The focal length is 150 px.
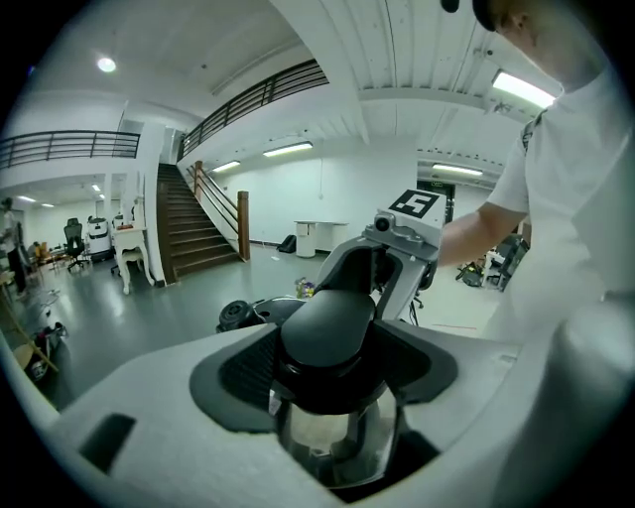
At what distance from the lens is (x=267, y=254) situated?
3.164m

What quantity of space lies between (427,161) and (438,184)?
6.112ft

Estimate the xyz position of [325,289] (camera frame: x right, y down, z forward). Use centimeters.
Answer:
(0.4, 4.1, 16.0)

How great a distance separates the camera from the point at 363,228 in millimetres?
3018

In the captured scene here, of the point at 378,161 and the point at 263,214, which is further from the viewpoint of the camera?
the point at 263,214

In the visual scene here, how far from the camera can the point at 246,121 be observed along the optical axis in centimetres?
221.5

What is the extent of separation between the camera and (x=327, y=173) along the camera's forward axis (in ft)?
10.046

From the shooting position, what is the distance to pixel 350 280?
20.8cm

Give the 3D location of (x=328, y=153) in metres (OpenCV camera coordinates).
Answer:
(0.146, -2.174, 2.951)

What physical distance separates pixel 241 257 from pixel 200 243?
2.608 ft

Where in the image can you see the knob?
(327, 327)

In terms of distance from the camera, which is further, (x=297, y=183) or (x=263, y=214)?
(x=263, y=214)

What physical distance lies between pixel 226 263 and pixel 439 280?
13.941 feet

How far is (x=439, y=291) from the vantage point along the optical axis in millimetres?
2252

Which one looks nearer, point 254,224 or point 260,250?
point 260,250

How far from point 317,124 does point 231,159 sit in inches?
119.74

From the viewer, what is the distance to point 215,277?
1.895 metres

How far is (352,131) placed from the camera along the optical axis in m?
2.475
